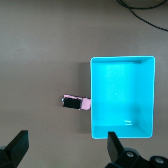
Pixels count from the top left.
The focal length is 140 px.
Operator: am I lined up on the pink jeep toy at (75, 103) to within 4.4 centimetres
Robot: no
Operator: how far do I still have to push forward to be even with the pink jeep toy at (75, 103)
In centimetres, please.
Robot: 41.2 centimetres
